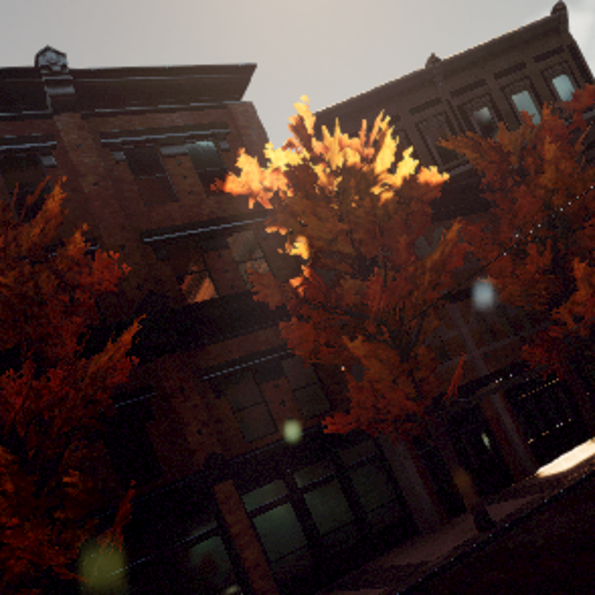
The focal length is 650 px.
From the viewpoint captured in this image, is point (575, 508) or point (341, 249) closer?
point (575, 508)

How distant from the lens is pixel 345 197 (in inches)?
556

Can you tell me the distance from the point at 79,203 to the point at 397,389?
9701 mm

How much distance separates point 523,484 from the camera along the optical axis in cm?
1773

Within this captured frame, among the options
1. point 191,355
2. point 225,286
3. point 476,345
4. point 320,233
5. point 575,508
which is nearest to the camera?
point 575,508

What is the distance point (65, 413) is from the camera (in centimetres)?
1095

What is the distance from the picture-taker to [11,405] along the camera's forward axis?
411 inches

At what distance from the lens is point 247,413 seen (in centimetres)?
1717

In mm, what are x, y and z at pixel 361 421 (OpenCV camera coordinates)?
(1471, 2828, 14240)

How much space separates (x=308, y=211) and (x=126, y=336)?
4859 millimetres

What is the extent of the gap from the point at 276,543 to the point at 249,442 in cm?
267

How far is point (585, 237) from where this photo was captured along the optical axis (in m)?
18.0

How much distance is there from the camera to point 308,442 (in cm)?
1698

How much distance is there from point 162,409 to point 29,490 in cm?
623

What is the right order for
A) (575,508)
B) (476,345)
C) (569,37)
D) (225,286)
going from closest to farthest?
(575,508)
(225,286)
(476,345)
(569,37)

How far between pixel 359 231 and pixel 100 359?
5.97m

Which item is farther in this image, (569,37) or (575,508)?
(569,37)

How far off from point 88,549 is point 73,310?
5.71 metres

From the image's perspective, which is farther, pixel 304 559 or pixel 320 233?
pixel 304 559

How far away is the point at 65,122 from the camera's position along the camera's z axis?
18414mm

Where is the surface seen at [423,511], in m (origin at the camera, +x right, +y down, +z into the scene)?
(3.48, 5.85, 16.85)

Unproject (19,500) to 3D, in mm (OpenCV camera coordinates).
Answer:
(-4183, 3150, 10152)

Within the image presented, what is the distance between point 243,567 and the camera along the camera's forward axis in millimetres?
15164
